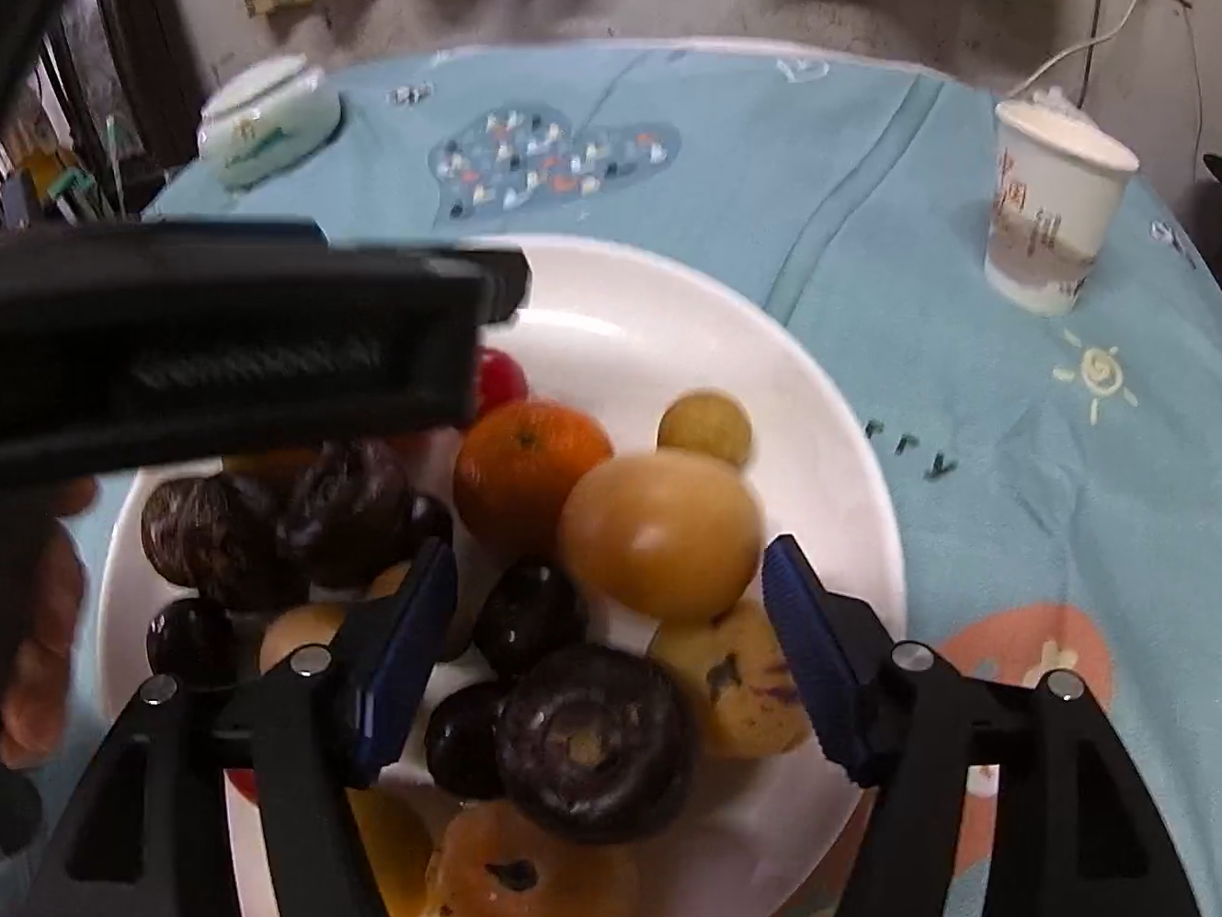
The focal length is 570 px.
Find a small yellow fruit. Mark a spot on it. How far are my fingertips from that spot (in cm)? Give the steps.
Where the fingertips would meet: at (618, 558), depth ≈ 12.9 cm
Small yellow fruit: at (703, 427), depth ≈ 15.9 cm
Forward = object depth - fingertip depth = 15.9 - 12.9 = 3.0 cm
Right of the fingertips ≈ 2.4 cm
Down from the fingertips ≈ -2.9 cm
Straight-line distance = √(forward² + right² + down²) = √(3.0² + 2.4² + (-2.9)²) = 4.8 cm
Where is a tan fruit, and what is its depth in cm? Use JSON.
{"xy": [661, 533], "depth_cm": 11.4}
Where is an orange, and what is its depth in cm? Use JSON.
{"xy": [529, 473], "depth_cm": 14.0}
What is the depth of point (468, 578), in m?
0.16
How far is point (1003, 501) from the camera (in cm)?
15.4
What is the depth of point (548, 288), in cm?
21.1
